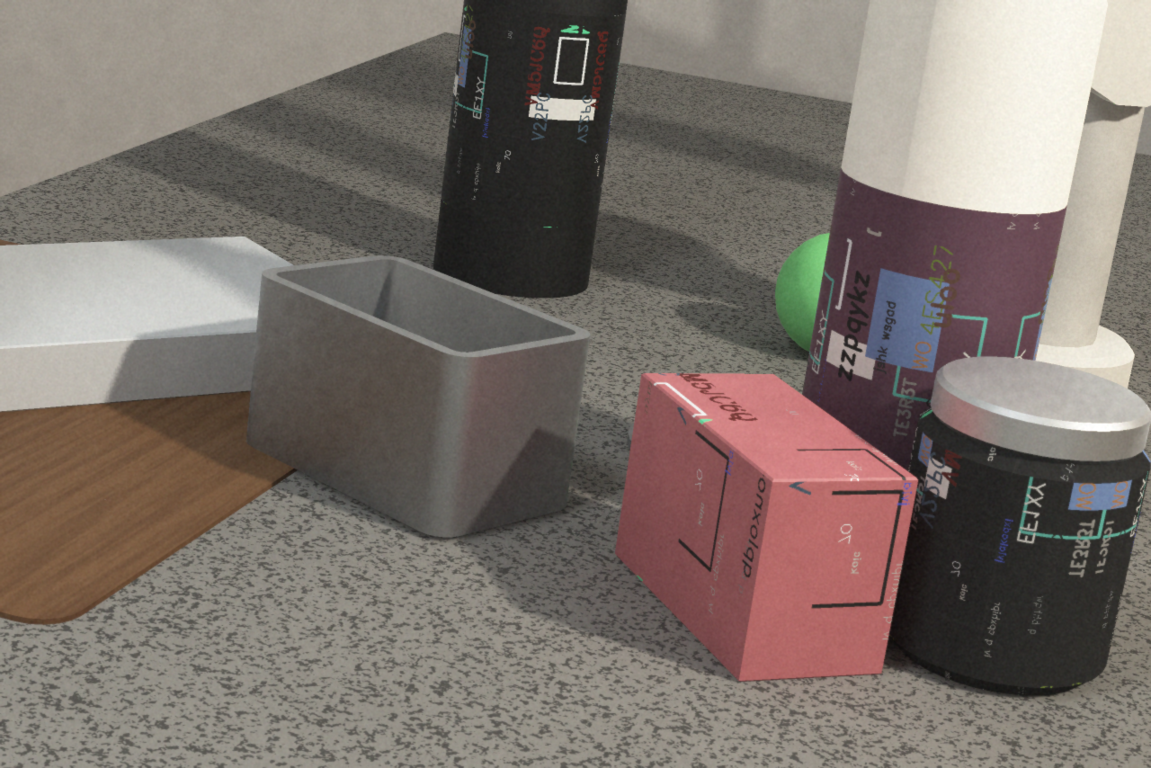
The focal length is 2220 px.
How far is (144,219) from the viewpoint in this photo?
1258mm

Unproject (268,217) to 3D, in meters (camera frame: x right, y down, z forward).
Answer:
(-0.180, -0.098, 1.301)

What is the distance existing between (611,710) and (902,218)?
0.733 ft

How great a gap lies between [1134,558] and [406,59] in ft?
3.496

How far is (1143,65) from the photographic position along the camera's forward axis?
1068 millimetres

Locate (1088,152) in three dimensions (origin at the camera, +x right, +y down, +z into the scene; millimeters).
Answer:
(252, -114, 1090)

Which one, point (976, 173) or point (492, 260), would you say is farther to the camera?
point (492, 260)

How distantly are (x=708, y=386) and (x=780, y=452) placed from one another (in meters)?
0.071

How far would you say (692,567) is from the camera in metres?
0.802

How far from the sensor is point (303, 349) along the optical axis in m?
0.891

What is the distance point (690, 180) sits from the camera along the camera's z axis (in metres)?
1.559

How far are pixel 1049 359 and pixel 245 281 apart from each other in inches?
15.64

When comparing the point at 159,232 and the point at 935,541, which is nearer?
the point at 935,541

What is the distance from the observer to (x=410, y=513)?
85.9 cm

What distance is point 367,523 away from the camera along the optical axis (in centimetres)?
86.3

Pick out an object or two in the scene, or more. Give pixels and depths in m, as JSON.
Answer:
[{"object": "box", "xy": [764, 525], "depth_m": 0.751}]

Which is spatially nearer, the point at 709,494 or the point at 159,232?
the point at 709,494

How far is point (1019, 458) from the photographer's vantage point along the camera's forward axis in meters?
0.763
